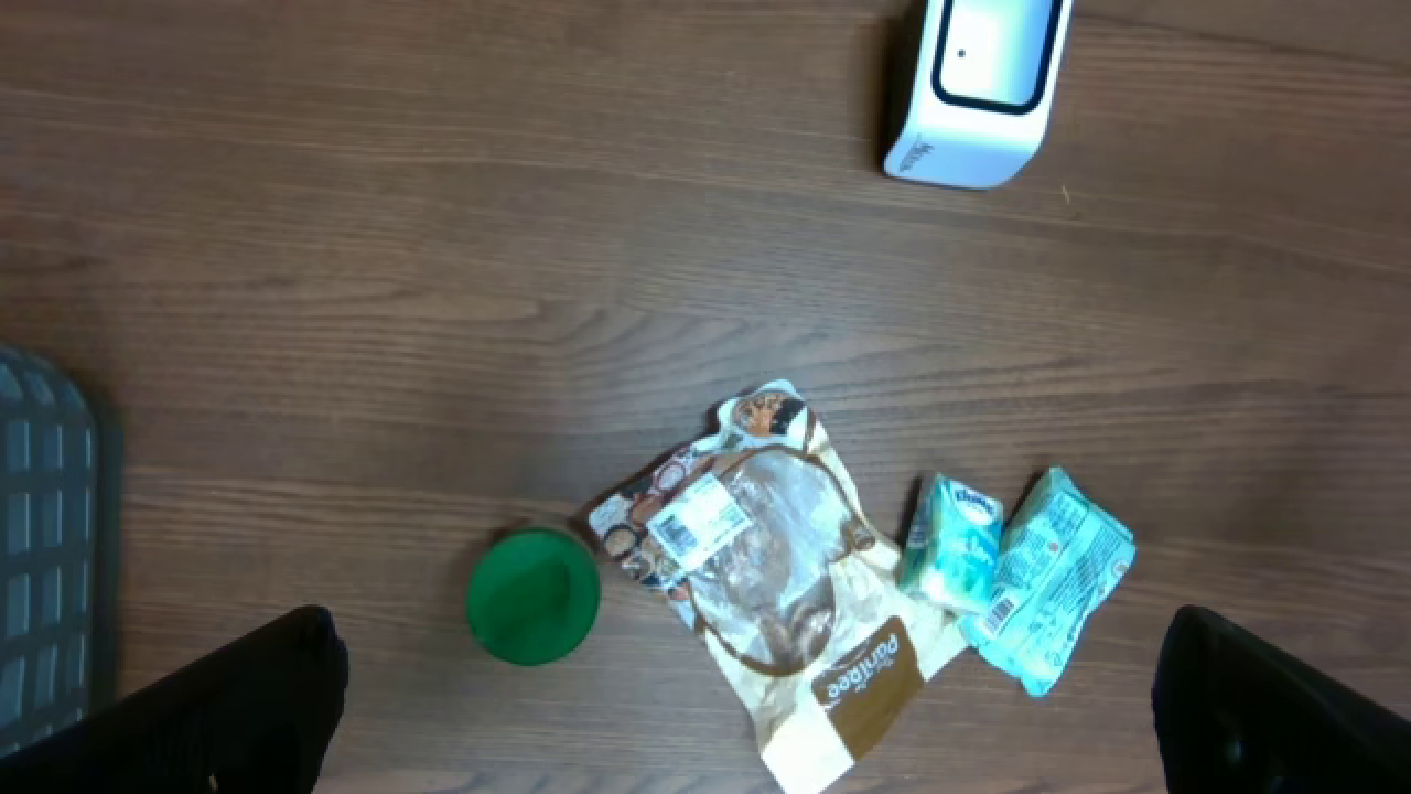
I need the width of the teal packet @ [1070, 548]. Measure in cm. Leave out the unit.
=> 6.9
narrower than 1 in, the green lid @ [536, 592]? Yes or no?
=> No.
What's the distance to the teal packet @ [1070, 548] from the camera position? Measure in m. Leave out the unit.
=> 0.455
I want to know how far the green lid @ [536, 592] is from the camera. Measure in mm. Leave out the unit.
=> 357
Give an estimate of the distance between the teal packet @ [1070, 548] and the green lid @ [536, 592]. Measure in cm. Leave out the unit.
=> 33.2
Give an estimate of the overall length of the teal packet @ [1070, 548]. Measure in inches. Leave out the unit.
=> 4.8
